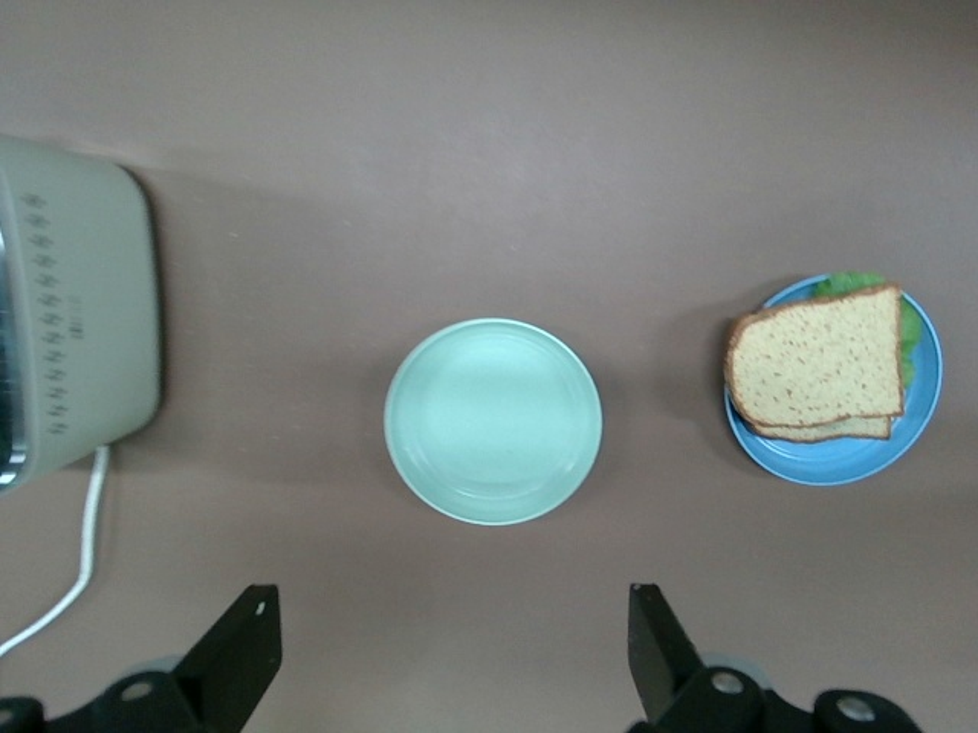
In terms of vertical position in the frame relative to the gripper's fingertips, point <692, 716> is further down.
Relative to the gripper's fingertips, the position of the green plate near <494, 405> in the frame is higher.
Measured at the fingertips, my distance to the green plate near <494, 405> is 0.400 m.
